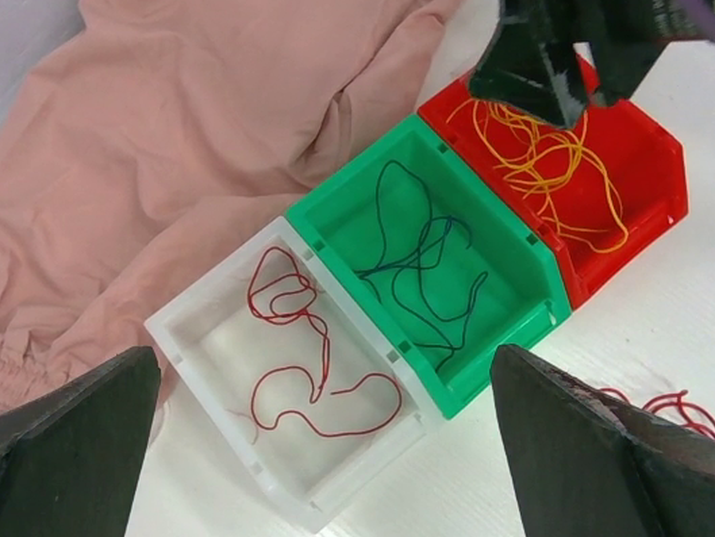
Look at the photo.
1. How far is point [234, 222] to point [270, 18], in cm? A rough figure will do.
21
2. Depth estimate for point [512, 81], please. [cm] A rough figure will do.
32
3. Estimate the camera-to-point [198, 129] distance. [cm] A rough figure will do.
49
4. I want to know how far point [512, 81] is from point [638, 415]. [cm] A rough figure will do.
26
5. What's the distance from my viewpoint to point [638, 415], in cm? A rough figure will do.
10
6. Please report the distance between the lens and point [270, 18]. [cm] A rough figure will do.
52
